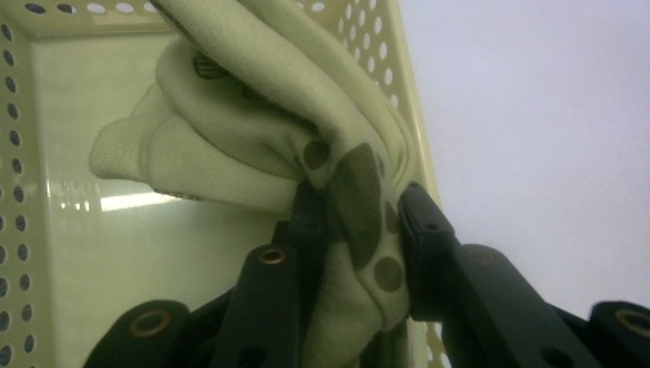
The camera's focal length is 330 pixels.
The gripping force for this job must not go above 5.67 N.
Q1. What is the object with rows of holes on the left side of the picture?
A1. It is a pale yellowish plastic basket.

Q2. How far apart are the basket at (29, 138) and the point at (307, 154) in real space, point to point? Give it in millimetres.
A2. 190 mm

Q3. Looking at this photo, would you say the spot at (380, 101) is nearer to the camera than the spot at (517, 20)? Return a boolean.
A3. true

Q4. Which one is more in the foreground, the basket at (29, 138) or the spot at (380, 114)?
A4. the spot at (380, 114)

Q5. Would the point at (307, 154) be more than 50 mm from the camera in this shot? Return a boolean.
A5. true

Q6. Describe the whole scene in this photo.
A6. A dark two-fingered gripper is holding a bunched, pale garment with dark printed spots. Behind it is a pale yellowish plastic basket with rows of holes in its sides. A plain, pale surface fills the right side of the view.

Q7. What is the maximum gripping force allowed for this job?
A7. The maximum gripping force allowed is 5.67 N.

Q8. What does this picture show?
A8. It shows a dark gripper holding a pale, spotted piece of fabric over a plastic basket.

